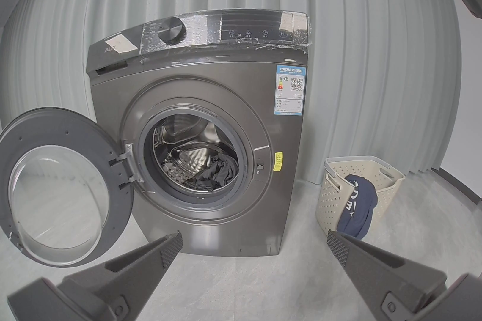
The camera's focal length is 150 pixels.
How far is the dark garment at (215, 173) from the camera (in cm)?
57.4
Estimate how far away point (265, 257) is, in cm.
60.1
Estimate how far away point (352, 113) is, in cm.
87.0
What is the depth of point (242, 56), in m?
0.285
